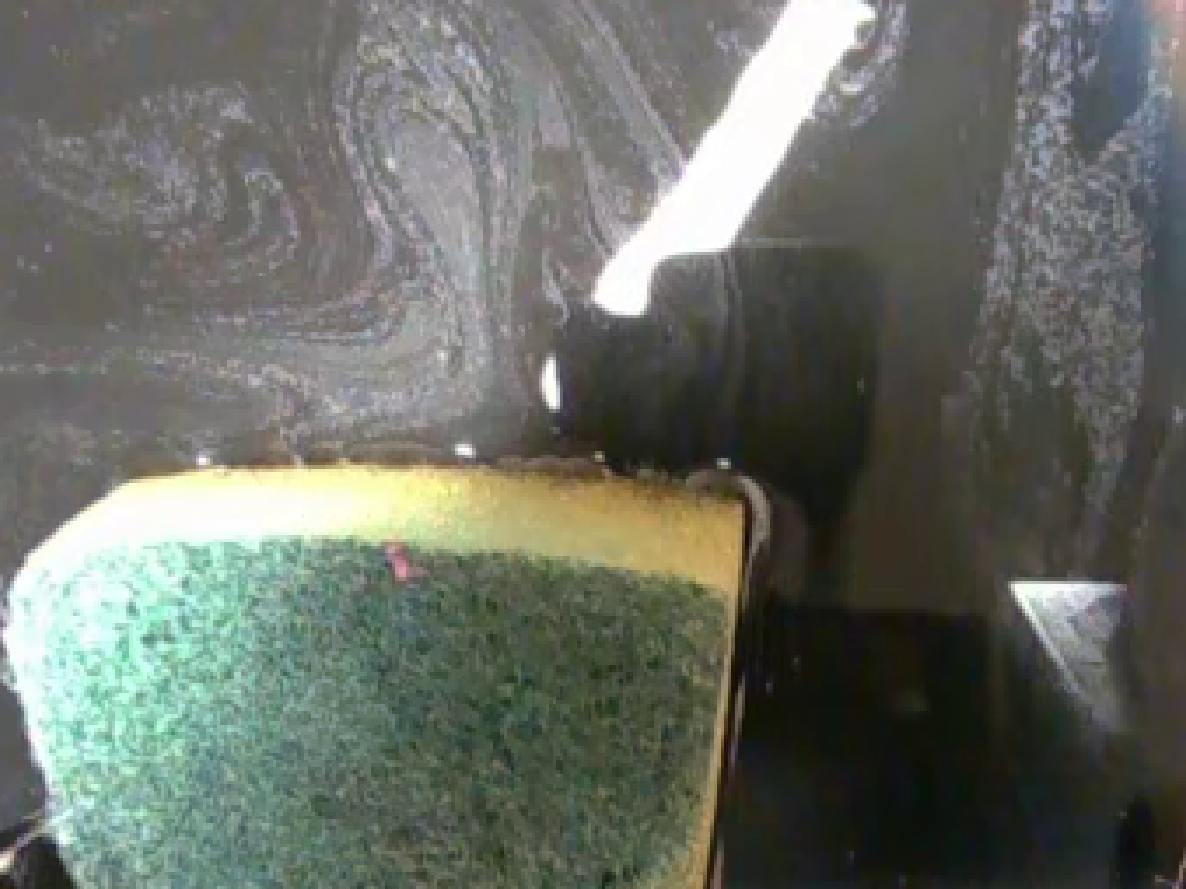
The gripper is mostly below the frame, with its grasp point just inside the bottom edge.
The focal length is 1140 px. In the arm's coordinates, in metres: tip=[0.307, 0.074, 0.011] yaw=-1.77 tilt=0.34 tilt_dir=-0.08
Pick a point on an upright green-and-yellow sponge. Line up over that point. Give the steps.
Upright green-and-yellow sponge: pixel (390, 754)
Going straight down, the gripper lands at: (620, 884)
Offset right in the picture ≈ -0.016 m
Offset up in the picture ≈ 0.015 m
Picture right, in the arm's axes = (cos(yaw), sin(yaw)) = (cos(-1.77), sin(-1.77)) = (-0.198, -0.980)
Picture up, in the arm's axes = (-sin(yaw), cos(yaw)) = (0.980, -0.198)
Move = offset right · picture right + offset up · picture up = -0.016 · (-0.198, -0.980) + 0.015 · (0.980, -0.198) = (0.018, 0.013) m
Goal = tip + move = (0.307, 0.074) + (0.018, 0.013) = (0.325, 0.087) m
Distance to move = √(0.018² + 0.013²) = 0.022 m
Lined up before moving (within 0.02 m)? 0.022 ≥ 0.02, so no
